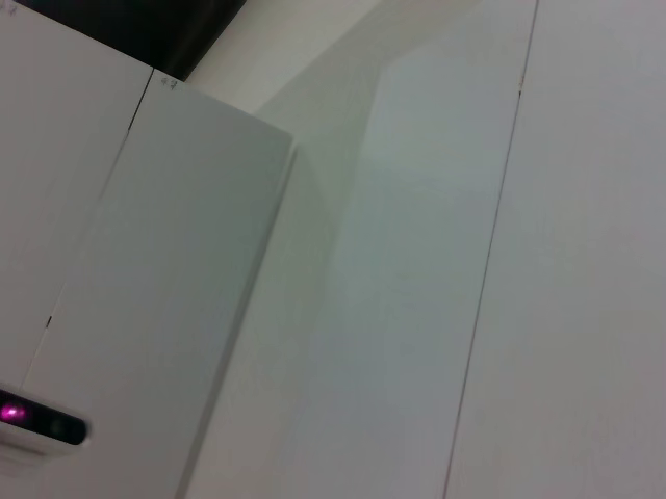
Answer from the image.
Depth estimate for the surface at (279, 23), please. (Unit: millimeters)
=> ~1981 mm
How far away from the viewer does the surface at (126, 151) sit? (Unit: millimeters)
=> ~1357 mm
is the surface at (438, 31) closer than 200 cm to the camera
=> yes
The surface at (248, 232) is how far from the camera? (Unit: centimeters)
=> ~143.9 cm
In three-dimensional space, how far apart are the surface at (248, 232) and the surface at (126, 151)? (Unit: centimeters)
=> ~31.1 cm
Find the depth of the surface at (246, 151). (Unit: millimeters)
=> ~1466 mm
